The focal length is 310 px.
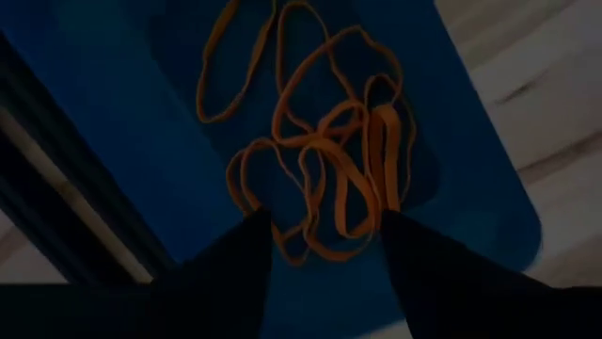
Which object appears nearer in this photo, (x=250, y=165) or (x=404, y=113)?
(x=404, y=113)

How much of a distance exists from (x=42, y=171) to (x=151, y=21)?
0.12m

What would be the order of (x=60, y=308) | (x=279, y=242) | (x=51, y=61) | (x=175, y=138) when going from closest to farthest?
(x=60, y=308), (x=51, y=61), (x=175, y=138), (x=279, y=242)

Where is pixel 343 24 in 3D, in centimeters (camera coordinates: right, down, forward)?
(2.0, -7.2, 14.9)

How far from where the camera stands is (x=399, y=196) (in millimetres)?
164

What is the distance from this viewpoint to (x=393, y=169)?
0.500 ft

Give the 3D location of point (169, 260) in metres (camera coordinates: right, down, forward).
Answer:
(-0.080, 0.052, 0.181)

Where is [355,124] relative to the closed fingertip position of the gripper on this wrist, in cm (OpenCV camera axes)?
(1.6, -4.3, 4.6)

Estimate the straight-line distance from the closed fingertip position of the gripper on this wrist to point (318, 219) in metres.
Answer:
0.07

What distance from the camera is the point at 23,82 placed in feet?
0.53

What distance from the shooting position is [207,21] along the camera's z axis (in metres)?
0.16

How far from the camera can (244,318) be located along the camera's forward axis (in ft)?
0.23

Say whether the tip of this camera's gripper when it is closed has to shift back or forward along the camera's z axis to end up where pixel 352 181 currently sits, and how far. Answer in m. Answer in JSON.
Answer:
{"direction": "forward", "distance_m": 0.052}

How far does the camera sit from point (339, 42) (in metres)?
0.15

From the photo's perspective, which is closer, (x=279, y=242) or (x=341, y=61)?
(x=341, y=61)

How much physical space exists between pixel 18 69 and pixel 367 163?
0.632ft

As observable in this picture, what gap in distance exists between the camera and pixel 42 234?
18.7 cm

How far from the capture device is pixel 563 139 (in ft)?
0.49

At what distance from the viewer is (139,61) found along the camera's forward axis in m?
0.16

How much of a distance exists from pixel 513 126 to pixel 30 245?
311mm

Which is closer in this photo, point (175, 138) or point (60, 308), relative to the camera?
point (60, 308)

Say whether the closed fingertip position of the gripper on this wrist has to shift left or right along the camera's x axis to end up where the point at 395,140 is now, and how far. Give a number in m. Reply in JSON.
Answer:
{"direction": "right", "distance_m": 0.033}

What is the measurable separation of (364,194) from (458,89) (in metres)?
0.07

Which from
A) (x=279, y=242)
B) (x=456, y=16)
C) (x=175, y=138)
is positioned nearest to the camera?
(x=456, y=16)

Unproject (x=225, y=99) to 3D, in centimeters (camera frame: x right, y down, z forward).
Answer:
(-4.3, -4.0, 16.7)

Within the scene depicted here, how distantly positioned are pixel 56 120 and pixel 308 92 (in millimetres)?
139

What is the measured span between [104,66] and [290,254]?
0.14 m
